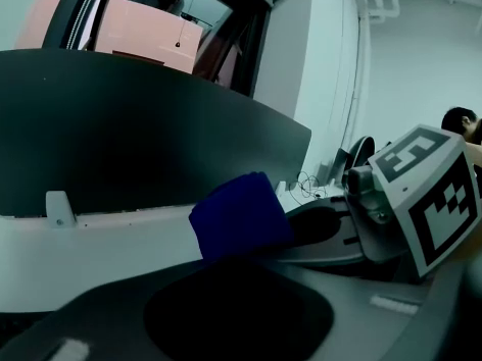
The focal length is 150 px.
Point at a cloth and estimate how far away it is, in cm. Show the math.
Pixel: (237, 216)
Edges: (195, 235), (281, 204)
Apparent span = sqrt((281 - 195)^2 + (235 - 204)^2) = 91 px
Physical span ≈ 8.6 cm
Distance = focal length * physical span / apparent span = 150 * 8.6 / 91 = 14.2 cm
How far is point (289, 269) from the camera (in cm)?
7.6
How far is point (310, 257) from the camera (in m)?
0.10
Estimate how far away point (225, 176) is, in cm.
34.2
